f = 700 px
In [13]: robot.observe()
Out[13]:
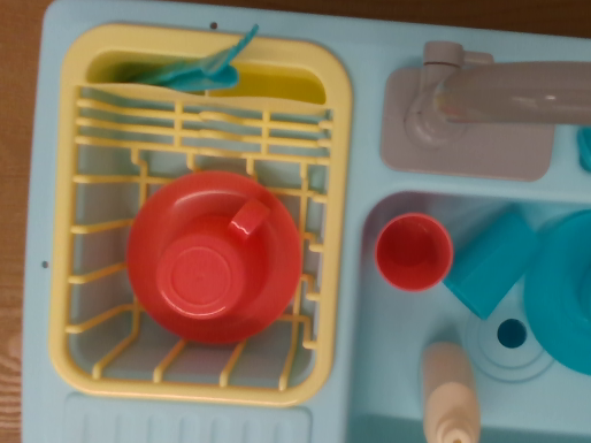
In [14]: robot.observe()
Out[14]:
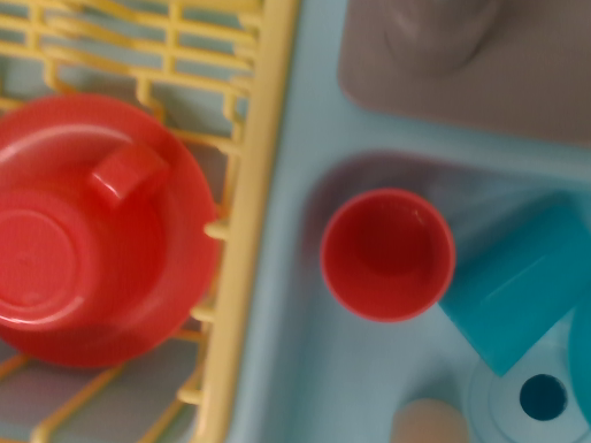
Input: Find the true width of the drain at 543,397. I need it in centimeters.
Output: approximately 1.8 centimeters
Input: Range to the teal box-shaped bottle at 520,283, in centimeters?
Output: approximately 24.3 centimeters
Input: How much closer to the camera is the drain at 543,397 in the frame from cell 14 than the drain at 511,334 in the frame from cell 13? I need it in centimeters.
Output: 15.6 centimeters
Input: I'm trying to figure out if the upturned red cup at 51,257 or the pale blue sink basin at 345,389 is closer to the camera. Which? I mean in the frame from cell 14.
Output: the upturned red cup
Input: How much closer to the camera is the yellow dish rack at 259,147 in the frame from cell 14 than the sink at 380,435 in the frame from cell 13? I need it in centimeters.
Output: 22.5 centimeters
